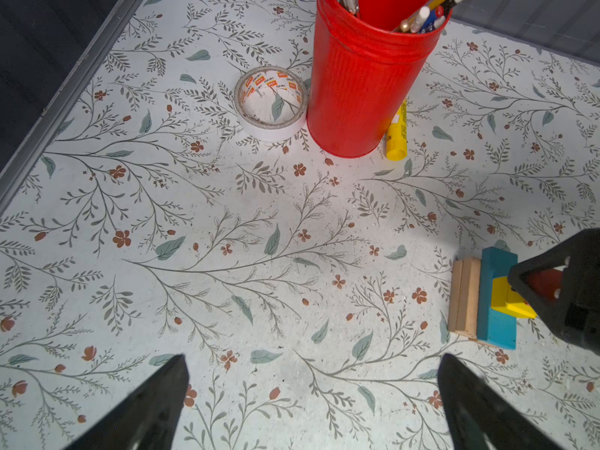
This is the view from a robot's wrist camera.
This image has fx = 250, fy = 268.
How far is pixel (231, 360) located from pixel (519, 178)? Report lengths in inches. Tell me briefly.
Measured in 3D, the distance from pixel (231, 360) to pixel (519, 178) is 16.5in.
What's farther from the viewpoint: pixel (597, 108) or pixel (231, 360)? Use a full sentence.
Depth comparison of pixel (597, 108) and pixel (231, 360): the farther is pixel (597, 108).
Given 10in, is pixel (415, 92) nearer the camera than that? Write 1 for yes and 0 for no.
0
